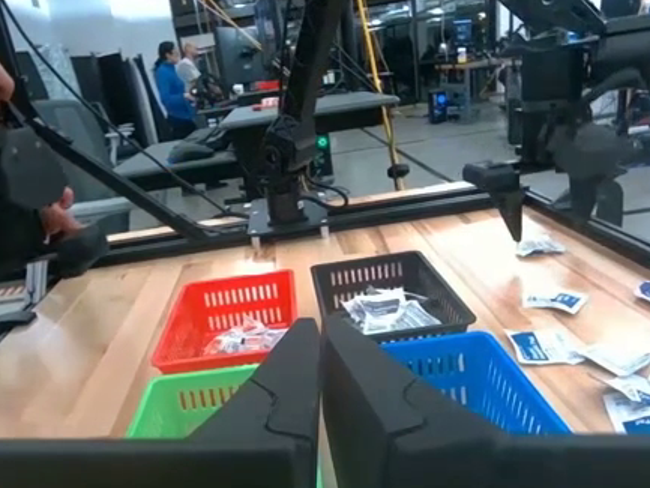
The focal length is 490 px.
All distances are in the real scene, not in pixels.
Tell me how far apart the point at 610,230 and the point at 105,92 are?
4534 millimetres

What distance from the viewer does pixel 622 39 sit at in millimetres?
481

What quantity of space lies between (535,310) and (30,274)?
2.009ft

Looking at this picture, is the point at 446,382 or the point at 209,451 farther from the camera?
the point at 446,382

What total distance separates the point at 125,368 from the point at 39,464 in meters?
0.469

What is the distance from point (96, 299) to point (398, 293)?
405 millimetres

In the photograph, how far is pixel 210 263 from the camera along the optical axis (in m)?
0.695

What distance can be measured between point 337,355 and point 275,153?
2.117ft

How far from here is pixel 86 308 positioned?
59.5 centimetres

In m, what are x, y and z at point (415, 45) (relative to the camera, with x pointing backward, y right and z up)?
(-4.440, 0.786, 1.756)

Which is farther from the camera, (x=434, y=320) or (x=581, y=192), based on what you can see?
(x=581, y=192)

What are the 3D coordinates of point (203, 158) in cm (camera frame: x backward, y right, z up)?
(-121.6, -31.0, 21.7)

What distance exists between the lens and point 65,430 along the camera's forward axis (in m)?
0.374

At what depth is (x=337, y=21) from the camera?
2.087 ft

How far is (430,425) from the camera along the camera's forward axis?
62mm

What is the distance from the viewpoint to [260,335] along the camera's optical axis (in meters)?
0.452

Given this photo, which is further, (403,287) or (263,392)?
(403,287)

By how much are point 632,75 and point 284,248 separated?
45.1 centimetres

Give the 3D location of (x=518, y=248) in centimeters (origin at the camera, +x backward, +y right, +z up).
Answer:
(-62.0, 23.5, -0.6)

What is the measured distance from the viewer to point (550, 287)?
1.698ft

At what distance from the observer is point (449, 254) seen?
2.061 feet

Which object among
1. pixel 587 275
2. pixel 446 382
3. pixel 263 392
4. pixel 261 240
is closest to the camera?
pixel 263 392

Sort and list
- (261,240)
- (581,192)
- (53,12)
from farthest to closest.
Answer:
(53,12), (261,240), (581,192)
